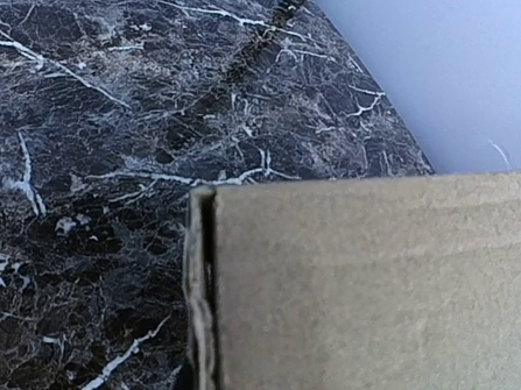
[request] How far should the fingers shift up or down, in the wrist frame, to be in line with the cardboard at pixel <410, 303>? I need it in centimeters. Reply in plain English.
[reply] You need 4.5 cm up.
[request] Can you confirm the cardboard at pixel <410, 303> lies to the right of the end effector? Reply YES or NO.
[reply] YES
